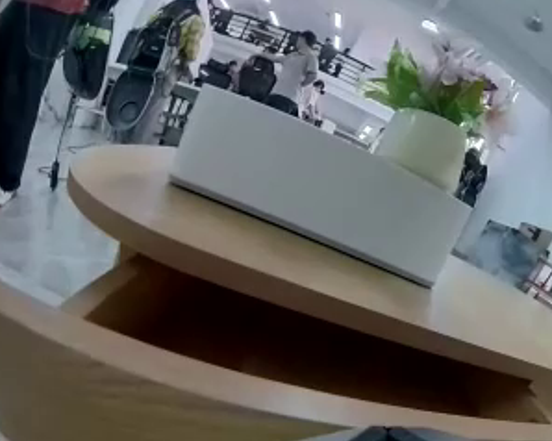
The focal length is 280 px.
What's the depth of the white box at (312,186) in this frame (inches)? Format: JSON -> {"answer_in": 8.8}
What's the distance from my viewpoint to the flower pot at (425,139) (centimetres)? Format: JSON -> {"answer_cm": 26.4}
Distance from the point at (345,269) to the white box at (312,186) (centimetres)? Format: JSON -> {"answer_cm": 7.2}
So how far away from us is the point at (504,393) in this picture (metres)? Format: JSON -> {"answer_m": 0.170}
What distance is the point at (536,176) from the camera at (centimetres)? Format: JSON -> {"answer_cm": 241.2}
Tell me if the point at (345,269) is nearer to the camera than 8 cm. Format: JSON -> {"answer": false}
